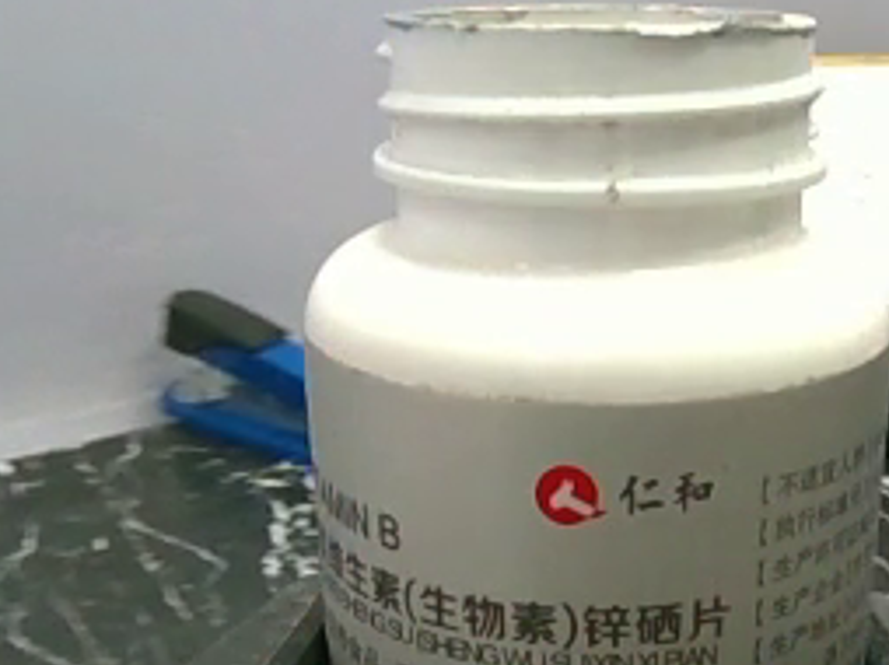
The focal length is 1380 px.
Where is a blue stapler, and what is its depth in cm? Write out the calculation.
Pixel: (246, 393)
Opposite edges: (236, 306), (236, 442)
Span in pixels = 442 - 306 = 136 px
Actual span: about 6.5 cm
Distance from the camera = focal length * actual span / span in pixels = 1380 * 6.5 / 136 = 66.0 cm
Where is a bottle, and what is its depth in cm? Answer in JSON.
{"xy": [596, 383], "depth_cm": 9.6}
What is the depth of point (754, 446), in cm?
10.0
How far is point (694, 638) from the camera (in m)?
0.104
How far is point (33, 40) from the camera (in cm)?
60.0
